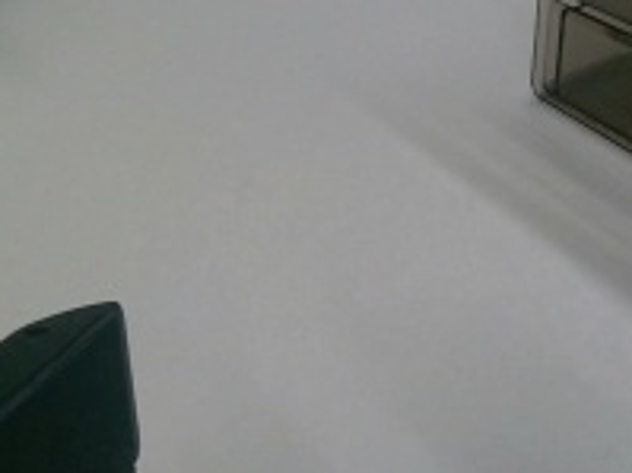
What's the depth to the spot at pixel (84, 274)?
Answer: ~19.4 centimeters.
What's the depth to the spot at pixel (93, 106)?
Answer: ~26.3 centimeters.
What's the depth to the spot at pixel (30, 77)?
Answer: ~28.6 centimeters.
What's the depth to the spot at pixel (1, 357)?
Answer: ~7.6 centimeters.
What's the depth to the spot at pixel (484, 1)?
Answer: ~28.8 centimeters.
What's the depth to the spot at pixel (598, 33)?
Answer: ~19.2 centimeters.
